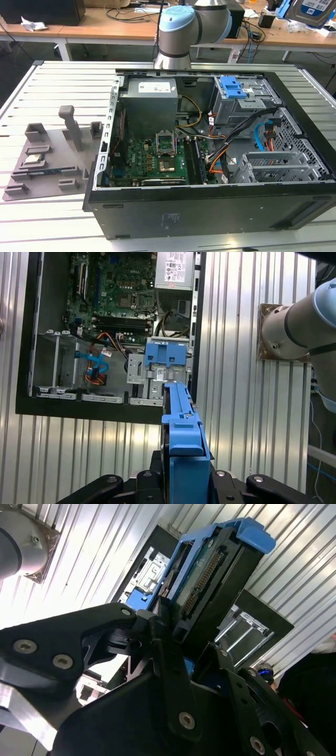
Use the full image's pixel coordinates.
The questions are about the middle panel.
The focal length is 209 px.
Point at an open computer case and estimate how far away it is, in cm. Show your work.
Position in the image: (113, 402)
Edges: (23, 327), (199, 339)
Size in the image = sqrt((199 - 23)^2 + (339 - 327)^2) = 176 px
Physical size: about 35.4 cm
Distance = focal length * physical size / size in the image = 209 * 35.4 / 176 = 42.0 cm
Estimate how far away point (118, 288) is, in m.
0.57
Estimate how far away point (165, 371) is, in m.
0.42
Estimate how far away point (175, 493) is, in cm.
11.2
